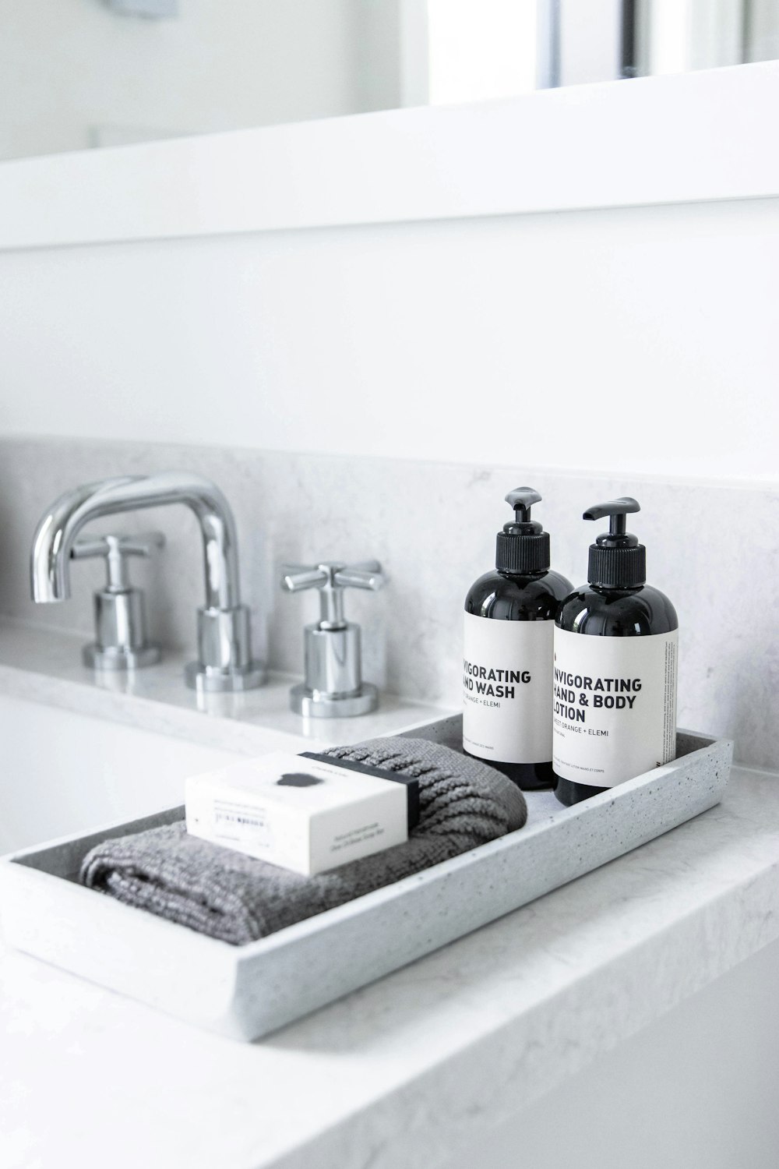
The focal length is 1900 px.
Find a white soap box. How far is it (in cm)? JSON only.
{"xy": [298, 811], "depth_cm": 99.8}
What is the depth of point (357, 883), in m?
1.007
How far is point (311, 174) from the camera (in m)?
1.483
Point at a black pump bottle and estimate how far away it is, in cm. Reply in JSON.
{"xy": [613, 669], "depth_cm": 116.1}
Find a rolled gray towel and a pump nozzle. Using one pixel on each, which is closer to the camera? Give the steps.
Rolled gray towel: pixel (294, 897), depth: about 98.3 cm
Pump nozzle: pixel (615, 547), depth: about 116.9 cm
Comparison: 98.3 < 116.9
Answer: rolled gray towel
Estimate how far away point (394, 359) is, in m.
1.479
